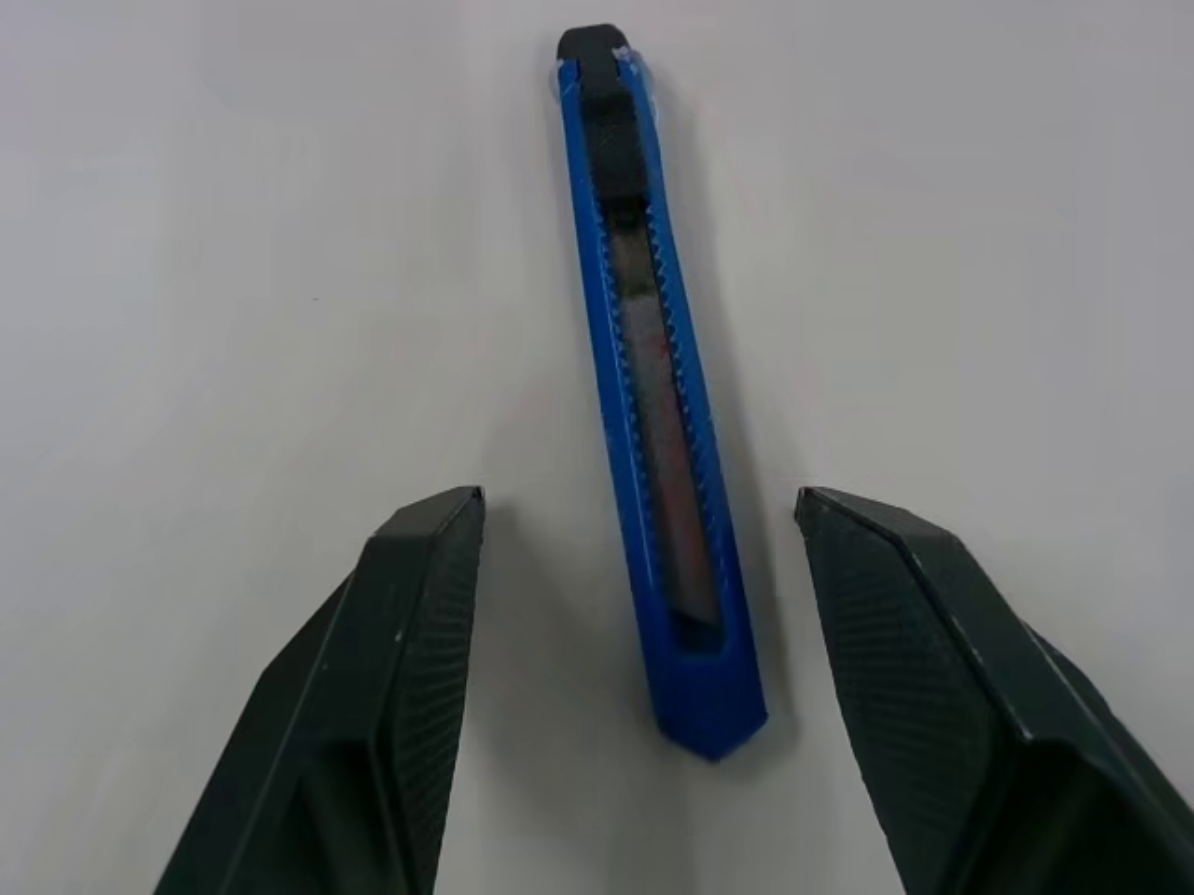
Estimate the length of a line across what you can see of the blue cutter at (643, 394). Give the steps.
Real size ≈ 1.5 cm
Opposite edges: (600, 402), (701, 384)
Size in the image = √((701 − 600)² + (402 − 384)²) = 103 px
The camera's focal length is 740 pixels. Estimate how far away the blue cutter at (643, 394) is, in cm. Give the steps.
Distance from the camera = focal length × real size / size in the image = 740 × 1.5 / 103 = 10.8 cm
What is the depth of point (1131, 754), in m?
0.059
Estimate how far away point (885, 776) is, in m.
0.076
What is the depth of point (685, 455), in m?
0.106
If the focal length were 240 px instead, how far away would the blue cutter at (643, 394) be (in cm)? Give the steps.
Distance from the camera = focal length × real size / size in the image = 240 × 1.5 / 103 = 3.5 cm
